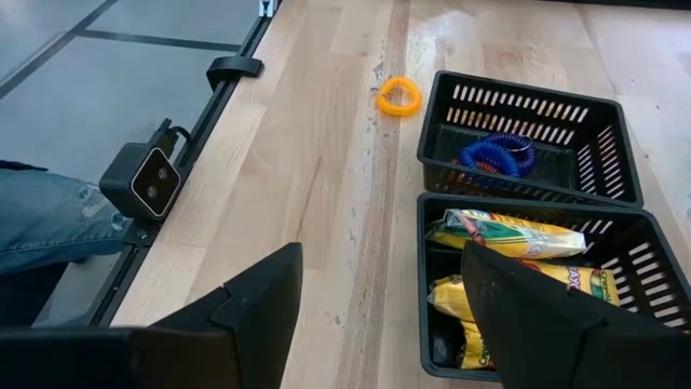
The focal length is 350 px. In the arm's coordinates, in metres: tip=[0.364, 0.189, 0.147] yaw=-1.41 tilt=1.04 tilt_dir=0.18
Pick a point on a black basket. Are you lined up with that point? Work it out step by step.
Black basket: at (574, 124)
Spot straight below the gripper: (371, 368)
Gap right in the image ~ 0.189 m
Gap up in the image ~ 0.192 m
Image right, in the arm's axes = (cos(yaw), sin(yaw)) = (cos(-1.41), sin(-1.41)) = (0.160, -0.987)
Image up, in the arm's axes = (-sin(yaw), cos(yaw)) = (0.987, 0.160)
Move = gap right * image right + gap up * image up = 0.189 * (0.160, -0.987) + 0.192 * (0.987, 0.160) = (0.220, -0.156) m
Goal = tip + move = (0.364, 0.189) + (0.220, -0.156) = (0.584, 0.033) m
Length of the move = sqrt(0.220**2 + (-0.156)**2) = 0.270 m
Lined up (within 0.02 m)? 0.270 >= 0.02, so no
